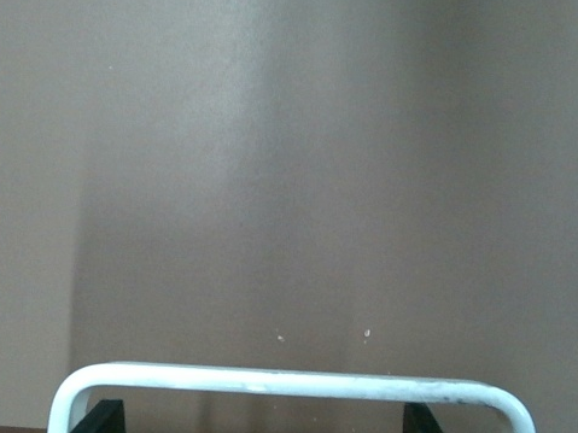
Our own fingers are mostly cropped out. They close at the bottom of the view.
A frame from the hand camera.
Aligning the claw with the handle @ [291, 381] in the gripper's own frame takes 0.4 inches right and 0.8 inches up.
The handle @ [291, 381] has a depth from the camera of 6.0 inches.
